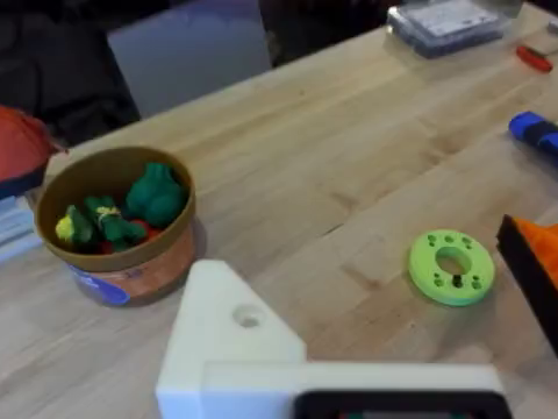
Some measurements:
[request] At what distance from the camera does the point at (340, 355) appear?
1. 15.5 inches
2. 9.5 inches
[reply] 1
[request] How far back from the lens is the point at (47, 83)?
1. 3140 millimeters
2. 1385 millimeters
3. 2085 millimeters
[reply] 2
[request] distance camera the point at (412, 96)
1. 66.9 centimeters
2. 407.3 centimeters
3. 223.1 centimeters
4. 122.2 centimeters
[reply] 1
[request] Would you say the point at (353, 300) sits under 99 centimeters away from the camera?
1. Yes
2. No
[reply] 1
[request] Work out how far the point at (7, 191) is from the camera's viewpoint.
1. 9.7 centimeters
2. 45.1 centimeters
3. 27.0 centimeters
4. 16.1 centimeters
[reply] 2
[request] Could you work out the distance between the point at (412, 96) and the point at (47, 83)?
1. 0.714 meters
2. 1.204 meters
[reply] 2
